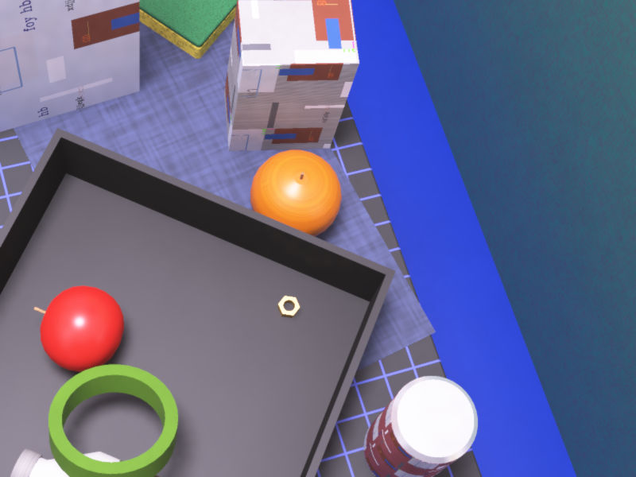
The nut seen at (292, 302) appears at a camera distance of 100 cm.
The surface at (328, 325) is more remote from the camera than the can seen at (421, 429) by 14 cm.
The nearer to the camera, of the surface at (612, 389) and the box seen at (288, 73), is the box seen at (288, 73).
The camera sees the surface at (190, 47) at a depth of 106 cm.
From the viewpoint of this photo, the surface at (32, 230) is 98 cm away.
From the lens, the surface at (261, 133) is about 102 cm away.
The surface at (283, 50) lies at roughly 91 cm from the camera.
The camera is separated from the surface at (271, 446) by 96 cm.
